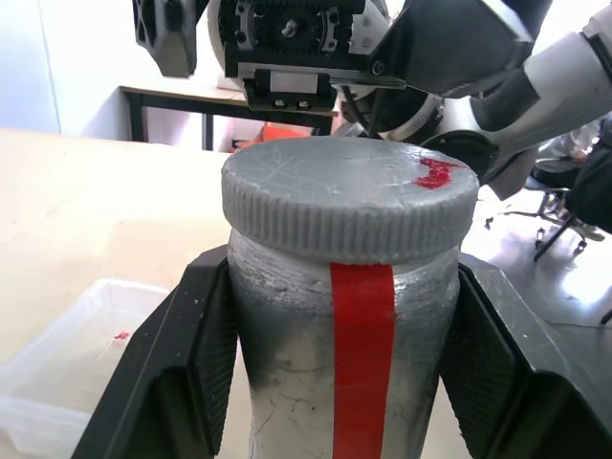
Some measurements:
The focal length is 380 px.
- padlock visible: NO.
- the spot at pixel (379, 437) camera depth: 7.4 cm.
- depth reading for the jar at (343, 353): 6.5 cm.
